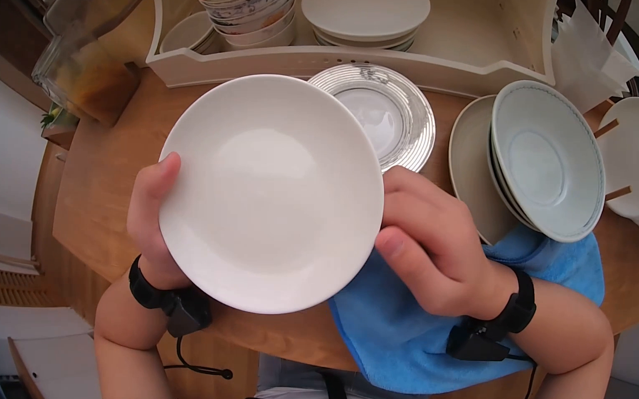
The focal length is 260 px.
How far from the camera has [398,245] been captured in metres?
0.144

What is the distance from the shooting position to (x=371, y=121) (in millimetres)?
246

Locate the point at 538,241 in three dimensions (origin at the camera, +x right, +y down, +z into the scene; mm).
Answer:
(221, 45, 186)

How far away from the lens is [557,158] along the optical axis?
0.628 ft

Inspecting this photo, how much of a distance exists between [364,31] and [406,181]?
0.580 feet

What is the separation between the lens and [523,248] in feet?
0.629

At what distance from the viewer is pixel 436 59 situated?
0.232 meters

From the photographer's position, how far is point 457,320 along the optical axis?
0.206 meters

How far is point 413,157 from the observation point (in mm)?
230

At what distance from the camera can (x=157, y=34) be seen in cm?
27.0

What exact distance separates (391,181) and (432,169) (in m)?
0.129

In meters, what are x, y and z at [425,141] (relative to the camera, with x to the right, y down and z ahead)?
(0.104, -0.058, 0.234)

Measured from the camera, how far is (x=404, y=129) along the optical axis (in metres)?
0.239

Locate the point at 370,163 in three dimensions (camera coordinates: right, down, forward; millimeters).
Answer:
(29, -20, 143)
